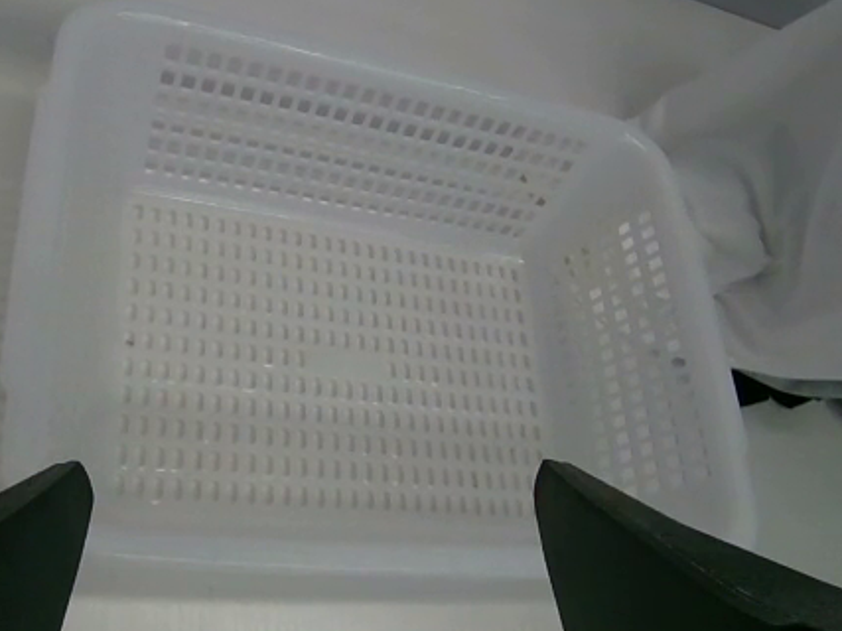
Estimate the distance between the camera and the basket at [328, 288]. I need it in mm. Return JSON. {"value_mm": 459}
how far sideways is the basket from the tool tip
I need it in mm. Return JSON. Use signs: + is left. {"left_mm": -7}
